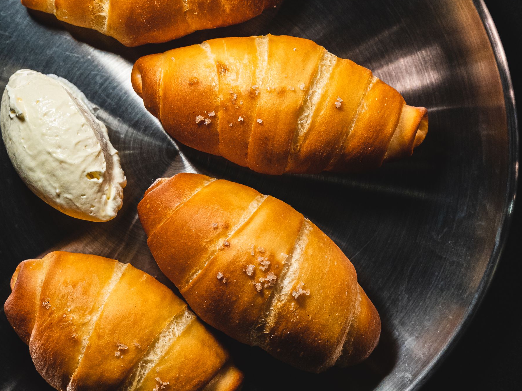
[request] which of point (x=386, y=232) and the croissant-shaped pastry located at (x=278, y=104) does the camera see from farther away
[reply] Point (x=386, y=232), by depth.
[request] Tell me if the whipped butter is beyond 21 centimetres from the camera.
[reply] Yes.
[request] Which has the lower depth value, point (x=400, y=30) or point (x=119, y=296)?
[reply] Point (x=119, y=296) sits closer.
